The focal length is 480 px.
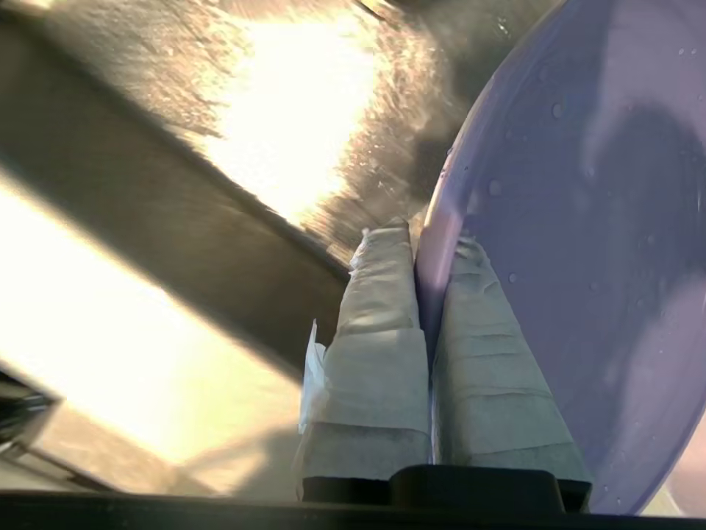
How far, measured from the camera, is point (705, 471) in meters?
0.30

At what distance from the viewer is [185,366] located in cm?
29.4

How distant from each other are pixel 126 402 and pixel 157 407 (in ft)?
0.06

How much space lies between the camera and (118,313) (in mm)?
284

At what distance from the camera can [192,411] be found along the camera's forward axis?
303mm

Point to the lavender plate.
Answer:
[608, 220]

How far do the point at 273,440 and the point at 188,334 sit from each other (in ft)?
0.29

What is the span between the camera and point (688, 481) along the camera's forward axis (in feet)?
0.98

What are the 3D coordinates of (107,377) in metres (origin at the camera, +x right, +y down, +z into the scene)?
(-0.149, 0.068, 0.295)

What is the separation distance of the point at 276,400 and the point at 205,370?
4.8cm

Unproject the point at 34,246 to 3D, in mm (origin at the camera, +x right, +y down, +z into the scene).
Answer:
(-177, -10, 272)

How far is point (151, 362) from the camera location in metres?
0.29

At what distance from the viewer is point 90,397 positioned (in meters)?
0.30

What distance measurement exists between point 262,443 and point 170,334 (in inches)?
3.63

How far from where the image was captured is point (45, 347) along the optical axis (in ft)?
0.95
